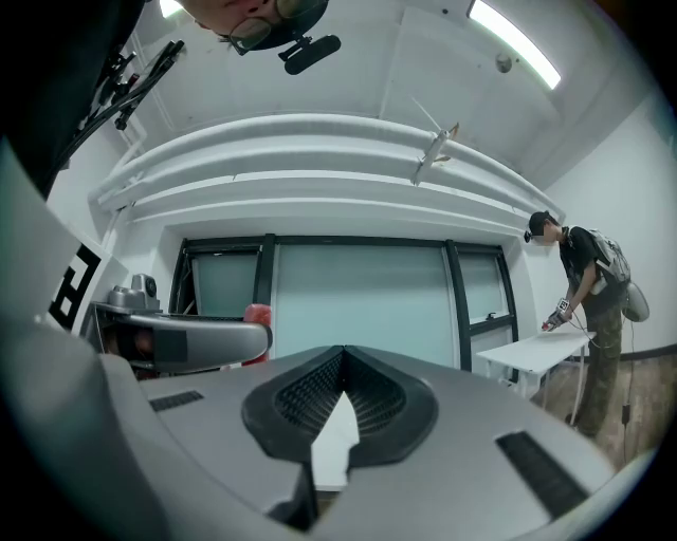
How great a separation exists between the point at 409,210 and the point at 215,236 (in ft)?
5.302

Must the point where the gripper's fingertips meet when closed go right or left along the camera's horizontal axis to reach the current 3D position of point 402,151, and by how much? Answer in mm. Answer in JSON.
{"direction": "right", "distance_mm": 383}

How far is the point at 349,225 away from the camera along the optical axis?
115.3cm

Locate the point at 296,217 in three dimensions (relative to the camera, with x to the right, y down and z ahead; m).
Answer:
(-0.292, -0.354, 1.028)

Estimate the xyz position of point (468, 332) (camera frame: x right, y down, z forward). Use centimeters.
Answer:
(111.3, 54.6, 112.5)

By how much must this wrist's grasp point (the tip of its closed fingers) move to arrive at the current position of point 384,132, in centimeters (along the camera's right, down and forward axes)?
(23.1, -74.7, 54.2)

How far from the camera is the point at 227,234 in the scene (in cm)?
115.8

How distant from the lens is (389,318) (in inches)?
47.92

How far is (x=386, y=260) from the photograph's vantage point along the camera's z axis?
1.342 meters

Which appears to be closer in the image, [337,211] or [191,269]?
[337,211]

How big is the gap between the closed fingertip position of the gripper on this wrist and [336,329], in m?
1.128

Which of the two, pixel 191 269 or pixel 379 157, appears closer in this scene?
pixel 379 157

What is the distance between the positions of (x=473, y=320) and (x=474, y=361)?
1.352 feet

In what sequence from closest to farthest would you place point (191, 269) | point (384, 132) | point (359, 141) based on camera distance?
point (384, 132) < point (359, 141) < point (191, 269)

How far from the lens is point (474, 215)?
3.892 feet

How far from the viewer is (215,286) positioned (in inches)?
48.90

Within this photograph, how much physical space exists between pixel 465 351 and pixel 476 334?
0.840ft

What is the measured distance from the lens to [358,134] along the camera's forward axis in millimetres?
662

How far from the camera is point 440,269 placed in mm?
1370

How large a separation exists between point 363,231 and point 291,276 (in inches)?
26.49

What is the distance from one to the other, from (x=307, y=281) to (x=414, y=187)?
1.083 metres

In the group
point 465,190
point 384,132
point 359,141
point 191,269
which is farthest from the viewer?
point 191,269

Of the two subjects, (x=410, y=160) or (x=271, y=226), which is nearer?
(x=410, y=160)

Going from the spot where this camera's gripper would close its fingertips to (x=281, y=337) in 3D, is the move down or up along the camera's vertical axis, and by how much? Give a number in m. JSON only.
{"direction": "down", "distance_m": 0.457}

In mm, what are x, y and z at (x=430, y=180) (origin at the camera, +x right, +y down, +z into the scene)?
(607, -607, 918)

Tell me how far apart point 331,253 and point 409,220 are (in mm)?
661

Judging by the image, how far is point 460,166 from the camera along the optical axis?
0.858 metres
